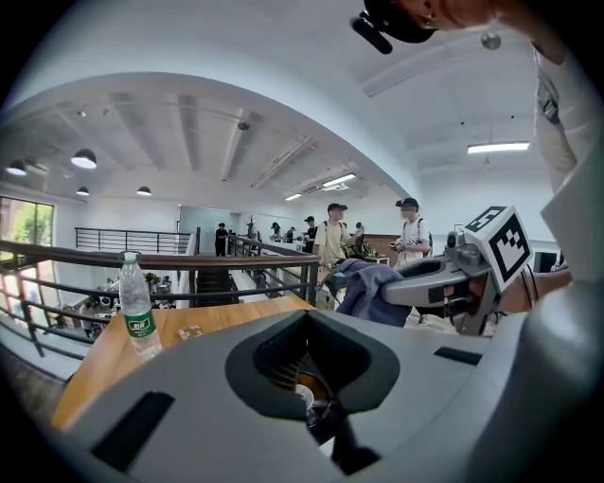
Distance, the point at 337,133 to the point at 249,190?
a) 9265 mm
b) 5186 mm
b
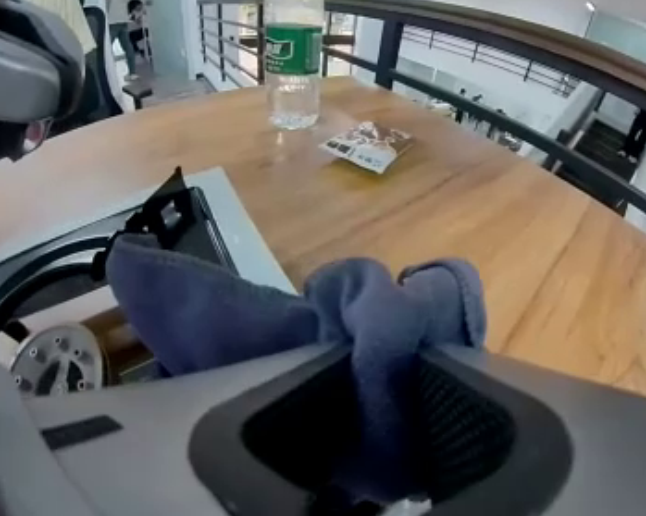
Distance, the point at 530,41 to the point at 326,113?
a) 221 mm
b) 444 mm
b
